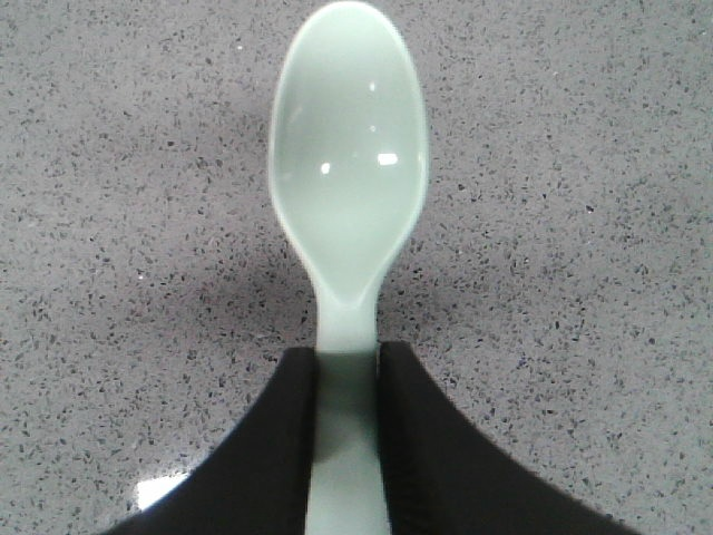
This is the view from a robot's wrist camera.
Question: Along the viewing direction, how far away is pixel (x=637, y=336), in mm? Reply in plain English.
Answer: Pixel (x=637, y=336) lies at roughly 272 mm from the camera.

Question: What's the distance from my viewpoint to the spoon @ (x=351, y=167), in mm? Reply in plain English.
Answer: From the viewpoint of this photo, the spoon @ (x=351, y=167) is 135 mm away.

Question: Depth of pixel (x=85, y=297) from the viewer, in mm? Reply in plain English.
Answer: From the look of it, pixel (x=85, y=297) is 260 mm from the camera.

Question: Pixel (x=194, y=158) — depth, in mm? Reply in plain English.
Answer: The depth at pixel (x=194, y=158) is 274 mm.

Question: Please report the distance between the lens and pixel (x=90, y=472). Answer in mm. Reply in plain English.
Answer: The z-distance from the camera to pixel (x=90, y=472) is 248 mm.

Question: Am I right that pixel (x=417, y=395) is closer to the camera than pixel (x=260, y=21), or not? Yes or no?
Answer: Yes

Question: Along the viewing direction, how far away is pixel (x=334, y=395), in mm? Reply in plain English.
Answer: The range from the camera to pixel (x=334, y=395) is 113 mm.

